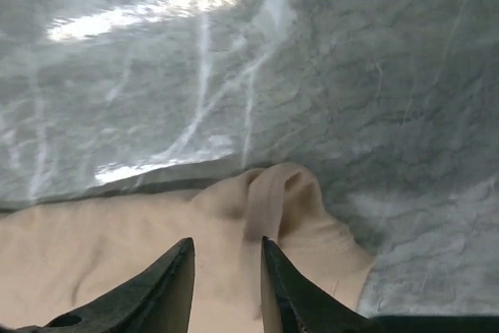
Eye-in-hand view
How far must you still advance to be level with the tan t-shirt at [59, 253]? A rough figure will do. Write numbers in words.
thirty-two millimetres
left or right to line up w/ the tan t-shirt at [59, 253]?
left
